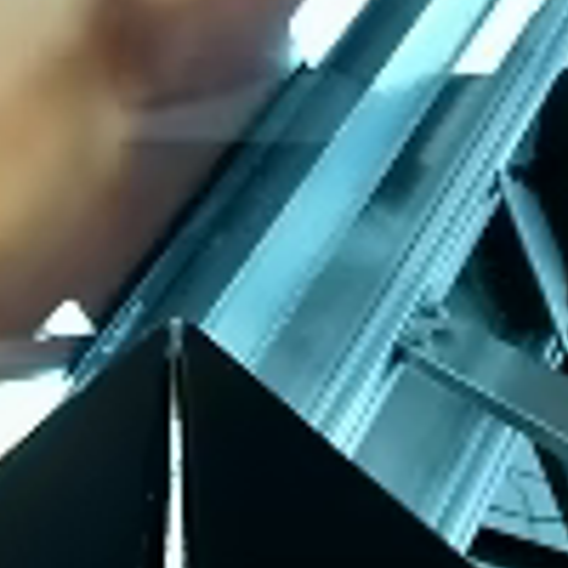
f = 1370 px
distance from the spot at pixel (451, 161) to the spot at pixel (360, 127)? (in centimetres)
My estimate is 9.7 centimetres.
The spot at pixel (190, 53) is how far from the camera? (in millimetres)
I'd say 564 millimetres.
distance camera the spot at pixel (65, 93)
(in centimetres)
Estimated at 50.5 centimetres.
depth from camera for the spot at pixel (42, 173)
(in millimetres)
It's roughly 503 millimetres from the lens.
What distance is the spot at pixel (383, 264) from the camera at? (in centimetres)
The spot at pixel (383, 264) sits about 69.9 centimetres away.
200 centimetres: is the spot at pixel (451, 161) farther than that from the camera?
No.
